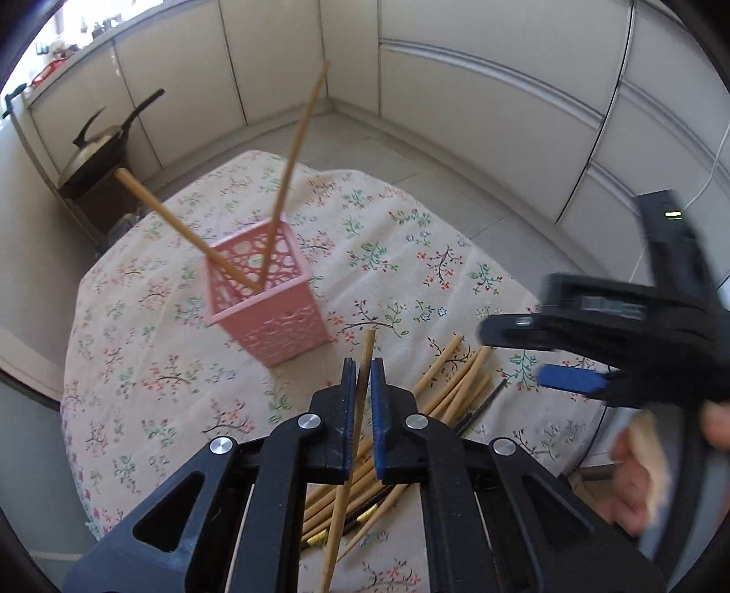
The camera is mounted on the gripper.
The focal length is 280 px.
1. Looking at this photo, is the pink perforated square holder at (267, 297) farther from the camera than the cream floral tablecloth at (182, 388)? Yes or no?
no
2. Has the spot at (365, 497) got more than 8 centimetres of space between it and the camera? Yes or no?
yes
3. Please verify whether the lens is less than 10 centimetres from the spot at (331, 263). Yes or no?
no
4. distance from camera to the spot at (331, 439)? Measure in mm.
76
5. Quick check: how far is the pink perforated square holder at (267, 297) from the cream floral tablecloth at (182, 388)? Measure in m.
0.171
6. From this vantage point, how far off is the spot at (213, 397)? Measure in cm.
23.2
